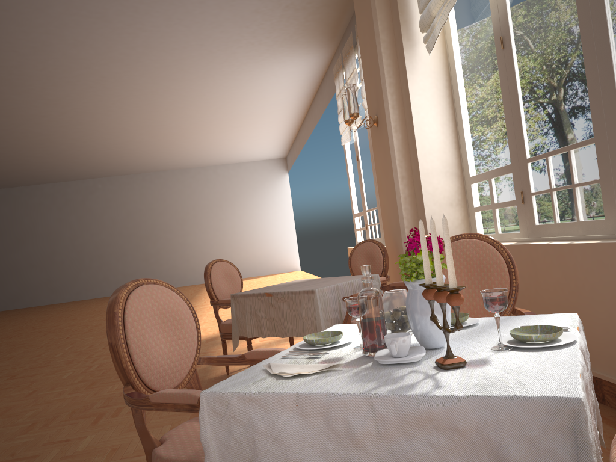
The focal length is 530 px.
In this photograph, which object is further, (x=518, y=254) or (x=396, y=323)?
(x=518, y=254)

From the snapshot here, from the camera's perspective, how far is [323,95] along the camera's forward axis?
33.6 ft

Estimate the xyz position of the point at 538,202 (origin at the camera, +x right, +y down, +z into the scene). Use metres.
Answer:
(1.40, -0.21, 3.25)

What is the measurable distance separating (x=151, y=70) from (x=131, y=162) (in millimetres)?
8038

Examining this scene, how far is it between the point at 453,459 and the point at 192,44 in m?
7.68

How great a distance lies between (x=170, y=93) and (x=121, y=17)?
326 centimetres

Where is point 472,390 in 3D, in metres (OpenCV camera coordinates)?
(0.30, 0.28, 0.96)

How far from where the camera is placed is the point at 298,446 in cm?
109

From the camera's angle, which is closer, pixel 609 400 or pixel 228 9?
pixel 609 400

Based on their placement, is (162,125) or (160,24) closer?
(160,24)

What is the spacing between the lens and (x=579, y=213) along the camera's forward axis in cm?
287

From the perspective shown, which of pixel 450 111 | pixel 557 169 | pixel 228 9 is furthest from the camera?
pixel 228 9

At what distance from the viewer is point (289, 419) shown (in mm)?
1103

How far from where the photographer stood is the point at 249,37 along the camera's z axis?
7685 millimetres

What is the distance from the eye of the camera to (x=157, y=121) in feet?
38.2

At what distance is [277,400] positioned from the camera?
1113 mm

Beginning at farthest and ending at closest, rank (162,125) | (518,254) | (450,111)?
(162,125) → (450,111) → (518,254)

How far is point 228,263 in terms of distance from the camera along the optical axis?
452cm

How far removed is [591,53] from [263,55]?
6.54 meters

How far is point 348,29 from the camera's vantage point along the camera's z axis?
25.3 ft

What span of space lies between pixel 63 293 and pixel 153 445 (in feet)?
58.8

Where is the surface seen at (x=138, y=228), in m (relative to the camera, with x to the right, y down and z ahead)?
(-5.77, -0.31, 18.10)

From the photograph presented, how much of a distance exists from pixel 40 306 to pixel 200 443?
1789 cm
